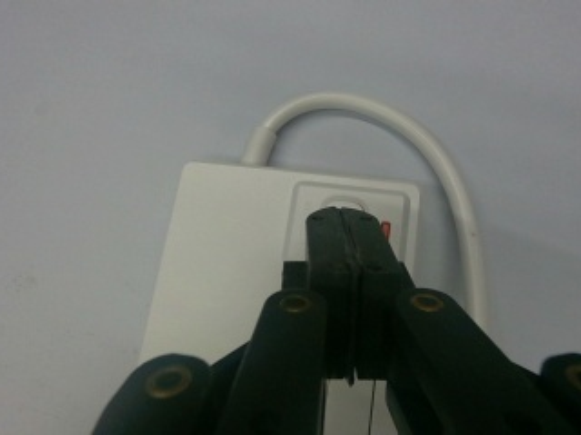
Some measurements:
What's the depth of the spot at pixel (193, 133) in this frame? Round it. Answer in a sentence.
From the lens, the spot at pixel (193, 133) is about 17 centimetres away.
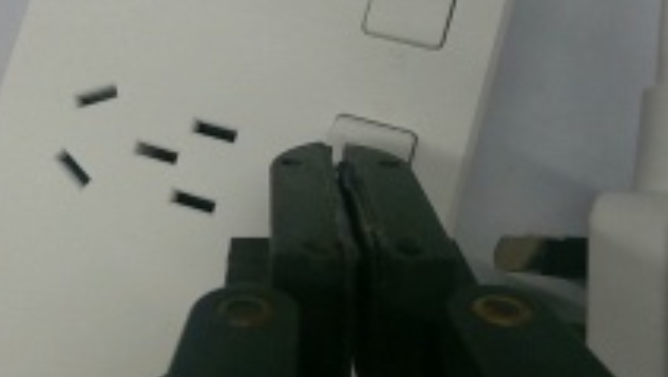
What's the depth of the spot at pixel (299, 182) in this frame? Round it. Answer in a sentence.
From the lens, the spot at pixel (299, 182) is about 9 centimetres away.
